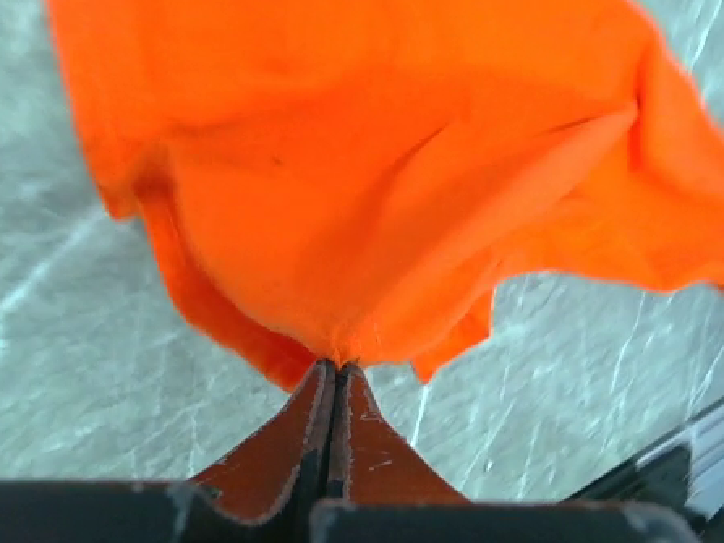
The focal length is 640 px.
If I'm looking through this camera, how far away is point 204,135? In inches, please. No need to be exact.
Depth: 12 inches.
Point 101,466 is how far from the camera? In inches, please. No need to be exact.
The camera is 12 inches from point 101,466.
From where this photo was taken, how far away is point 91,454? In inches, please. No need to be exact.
12 inches, roughly.
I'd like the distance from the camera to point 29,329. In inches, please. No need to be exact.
The depth is 11 inches.
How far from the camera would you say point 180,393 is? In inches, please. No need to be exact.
Roughly 13 inches.
